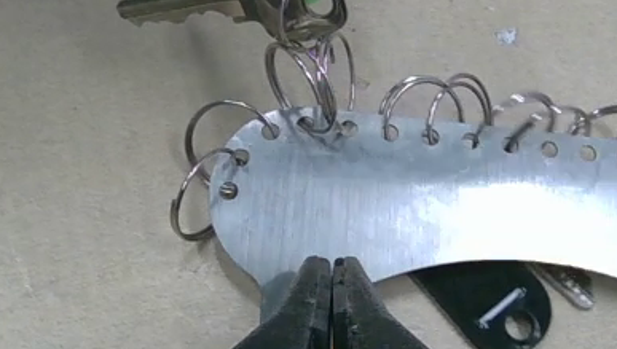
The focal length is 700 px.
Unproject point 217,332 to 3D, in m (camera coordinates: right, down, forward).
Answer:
(-0.020, 0.035, 0.155)

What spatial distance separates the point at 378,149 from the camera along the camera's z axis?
165 mm

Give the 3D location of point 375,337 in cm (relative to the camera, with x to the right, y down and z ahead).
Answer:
(0.9, 2.3, 9.6)

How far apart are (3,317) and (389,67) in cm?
11.5

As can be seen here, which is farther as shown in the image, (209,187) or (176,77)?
(176,77)

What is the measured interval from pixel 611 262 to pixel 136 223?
0.371ft

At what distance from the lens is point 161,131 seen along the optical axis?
0.18m

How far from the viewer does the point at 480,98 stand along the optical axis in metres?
0.19

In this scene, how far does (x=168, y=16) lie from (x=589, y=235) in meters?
0.11

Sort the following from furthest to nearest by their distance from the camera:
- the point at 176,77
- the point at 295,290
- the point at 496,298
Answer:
1. the point at 176,77
2. the point at 496,298
3. the point at 295,290

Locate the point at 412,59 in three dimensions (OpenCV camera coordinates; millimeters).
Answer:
(29, -32, 194)

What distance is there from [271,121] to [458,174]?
0.05 m

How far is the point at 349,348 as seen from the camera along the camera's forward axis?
3.66 inches

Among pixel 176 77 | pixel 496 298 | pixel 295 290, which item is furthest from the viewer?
pixel 176 77

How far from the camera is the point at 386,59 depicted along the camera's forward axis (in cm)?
19.3

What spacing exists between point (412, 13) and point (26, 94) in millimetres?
107

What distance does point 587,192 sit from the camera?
6.47 inches

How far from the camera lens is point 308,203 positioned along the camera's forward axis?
0.528 feet

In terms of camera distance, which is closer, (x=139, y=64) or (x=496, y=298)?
(x=496, y=298)

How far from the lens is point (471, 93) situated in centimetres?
18.9

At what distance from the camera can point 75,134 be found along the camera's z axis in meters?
0.18

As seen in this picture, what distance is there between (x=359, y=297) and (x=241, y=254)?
49 millimetres

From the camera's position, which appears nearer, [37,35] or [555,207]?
[555,207]
